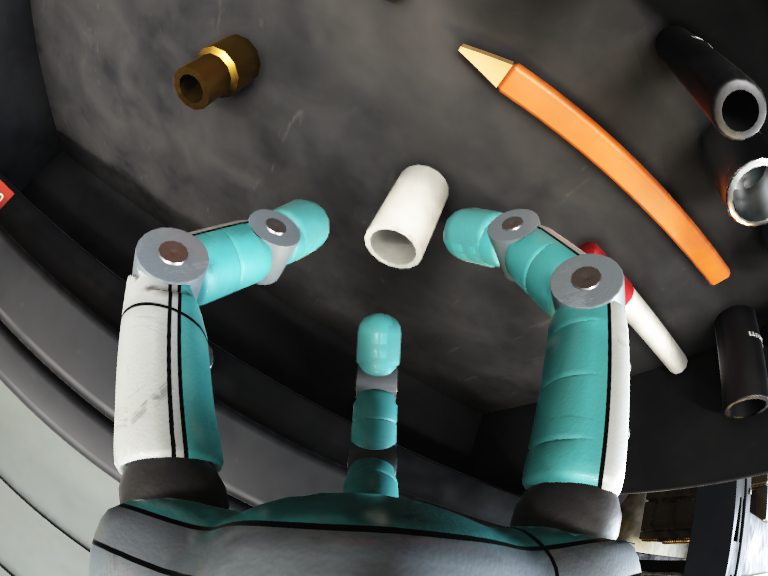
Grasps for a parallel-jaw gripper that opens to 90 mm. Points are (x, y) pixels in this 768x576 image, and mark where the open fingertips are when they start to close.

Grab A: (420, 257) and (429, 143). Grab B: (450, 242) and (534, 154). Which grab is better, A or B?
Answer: A

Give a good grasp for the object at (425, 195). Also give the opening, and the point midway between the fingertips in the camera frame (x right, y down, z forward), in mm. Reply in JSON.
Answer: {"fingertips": [[369, 182], [458, 227]], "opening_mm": 49, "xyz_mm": [15, -41, 175]}

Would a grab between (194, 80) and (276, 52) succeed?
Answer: Yes

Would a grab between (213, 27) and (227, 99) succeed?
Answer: Yes

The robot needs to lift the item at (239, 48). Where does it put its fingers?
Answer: [[206, 24], [253, 105]]

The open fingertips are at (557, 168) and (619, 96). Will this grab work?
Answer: Yes

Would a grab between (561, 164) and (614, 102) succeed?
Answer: Yes

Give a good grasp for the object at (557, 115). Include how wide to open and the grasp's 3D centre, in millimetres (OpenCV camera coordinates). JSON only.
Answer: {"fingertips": [[599, 194], [657, 144]], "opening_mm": 37, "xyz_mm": [104, -50, 128]}

